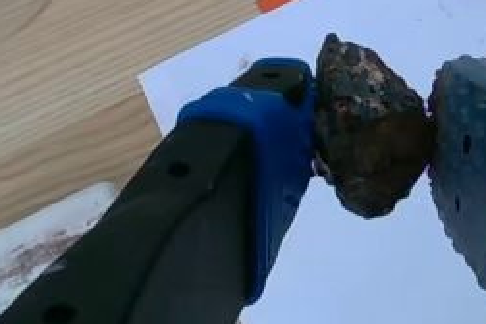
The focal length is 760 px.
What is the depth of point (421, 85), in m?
0.297
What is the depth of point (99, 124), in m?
0.307
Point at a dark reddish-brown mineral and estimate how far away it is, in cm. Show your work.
Position in the image: (373, 128)
Edges: (376, 54), (376, 215)
Apparent size = 215 - 54 = 161 px
Physical size ≈ 3.0 cm
Distance = focal length · physical size / apparent size = 760 · 3.0 / 161 = 14.2 cm
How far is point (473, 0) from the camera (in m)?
0.309
